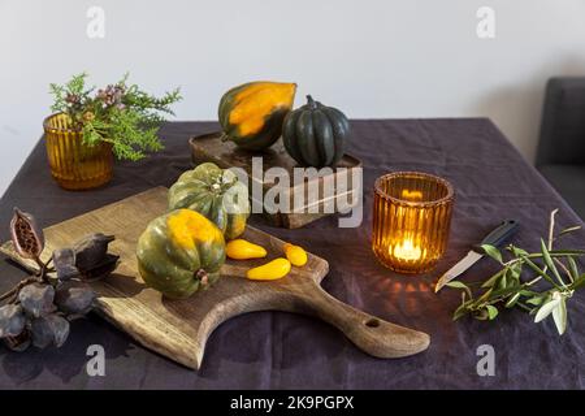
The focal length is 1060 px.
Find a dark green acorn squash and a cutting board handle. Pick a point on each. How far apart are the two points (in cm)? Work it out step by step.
Dark green acorn squash: at (181, 254), depth ≈ 105.8 cm
Cutting board handle: at (363, 326), depth ≈ 105.6 cm
Offset in the image plane ≈ 19.6 cm
Depth offset = 105.8 − 105.6 = 0.2 cm
Total distance = √(offset in the image plane² + depth offset²) = √(19.6² + 0.2²) = 19.6 cm
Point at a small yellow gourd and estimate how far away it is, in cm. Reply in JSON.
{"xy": [269, 271], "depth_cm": 114.2}
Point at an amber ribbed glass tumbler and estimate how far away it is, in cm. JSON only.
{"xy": [411, 220], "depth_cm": 115.5}
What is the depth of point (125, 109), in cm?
135.3
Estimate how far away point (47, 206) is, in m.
1.335
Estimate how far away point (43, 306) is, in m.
1.023
